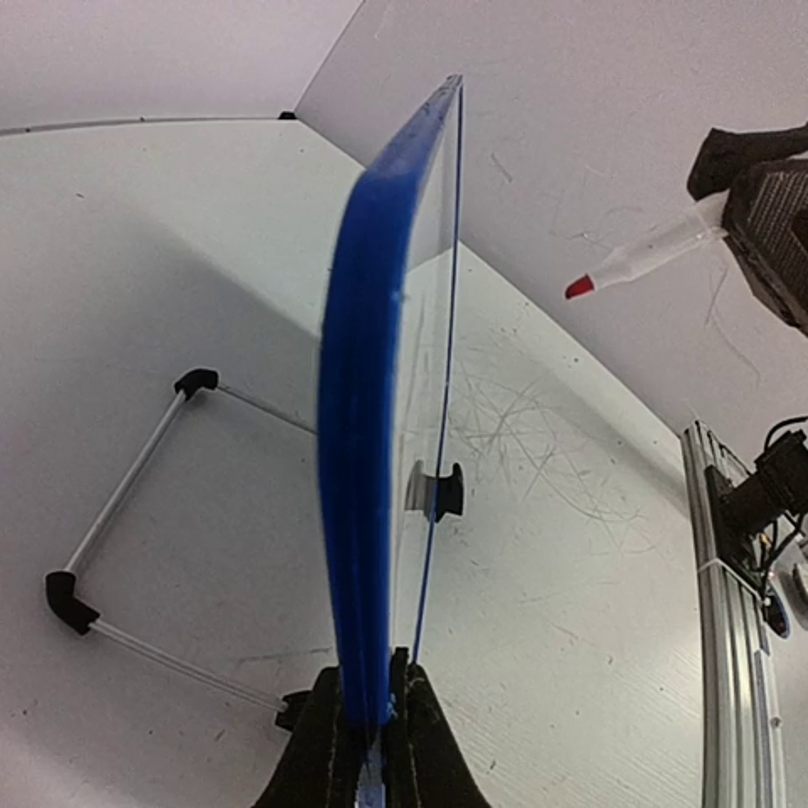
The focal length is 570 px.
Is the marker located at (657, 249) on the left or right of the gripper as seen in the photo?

right

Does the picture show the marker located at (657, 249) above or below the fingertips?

above

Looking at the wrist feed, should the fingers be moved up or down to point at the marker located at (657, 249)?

up

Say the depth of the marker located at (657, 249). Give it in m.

0.115

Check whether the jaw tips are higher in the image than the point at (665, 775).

yes

